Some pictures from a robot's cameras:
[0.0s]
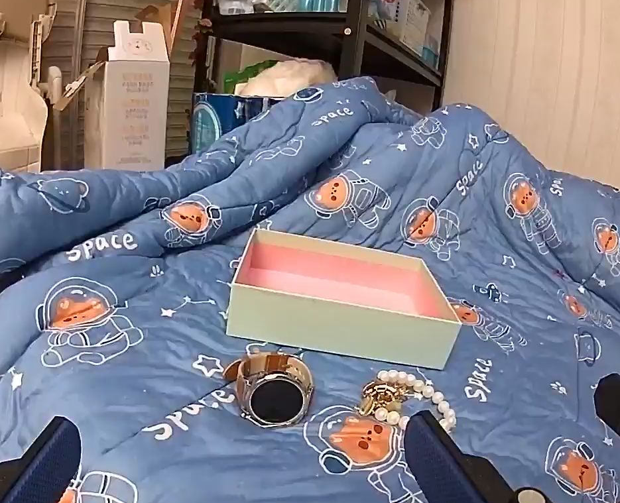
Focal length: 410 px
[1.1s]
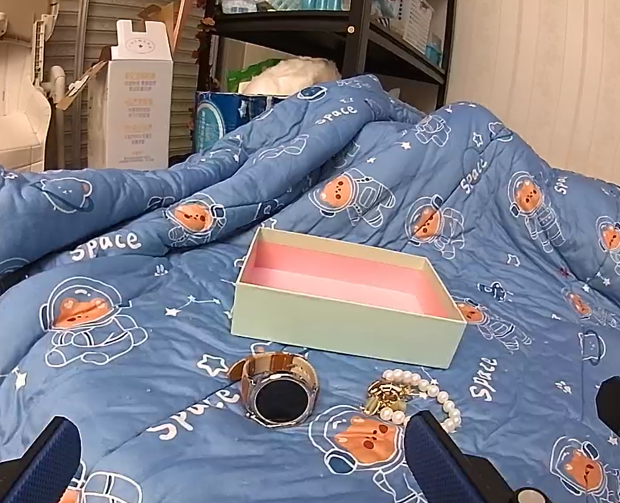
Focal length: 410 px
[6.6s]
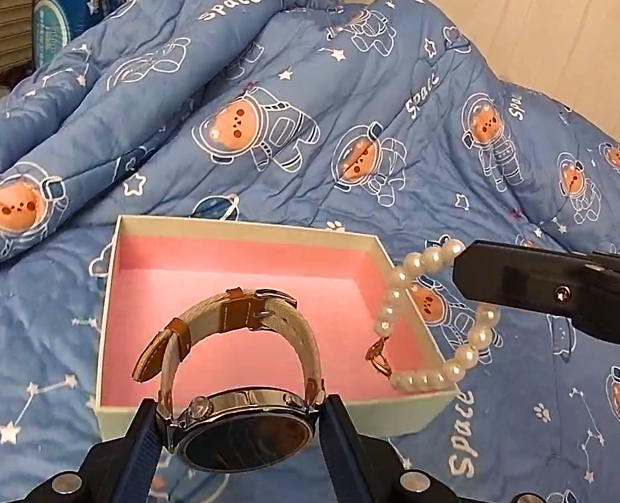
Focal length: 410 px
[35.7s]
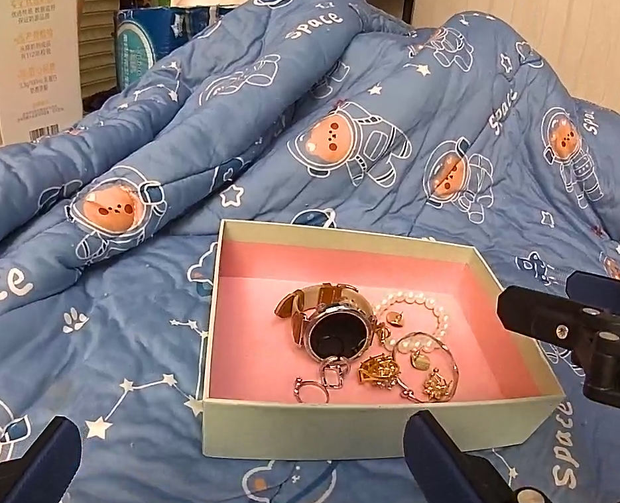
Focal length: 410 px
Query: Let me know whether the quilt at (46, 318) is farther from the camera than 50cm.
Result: No.
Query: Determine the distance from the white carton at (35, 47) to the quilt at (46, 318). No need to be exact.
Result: The white carton at (35, 47) and the quilt at (46, 318) sit about 38cm from each other.
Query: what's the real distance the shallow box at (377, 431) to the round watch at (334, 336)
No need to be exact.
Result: The straight-line distance between the shallow box at (377, 431) and the round watch at (334, 336) is 7cm.
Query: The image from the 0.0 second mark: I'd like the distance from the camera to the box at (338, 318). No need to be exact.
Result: The box at (338, 318) has a depth from the camera of 33cm.
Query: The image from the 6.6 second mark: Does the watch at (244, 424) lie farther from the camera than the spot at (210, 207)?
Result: No.
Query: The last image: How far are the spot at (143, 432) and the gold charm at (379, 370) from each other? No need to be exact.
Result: A string stretched from the spot at (143, 432) to the gold charm at (379, 370) would measure 14cm.
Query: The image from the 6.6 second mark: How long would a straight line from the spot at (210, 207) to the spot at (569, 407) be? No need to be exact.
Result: Going straight from the spot at (210, 207) to the spot at (569, 407) covers 40cm.
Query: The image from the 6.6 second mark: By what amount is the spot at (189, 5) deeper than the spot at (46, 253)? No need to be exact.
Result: Along the optical axis, the spot at (189, 5) is offset behind the spot at (46, 253) by 13cm.
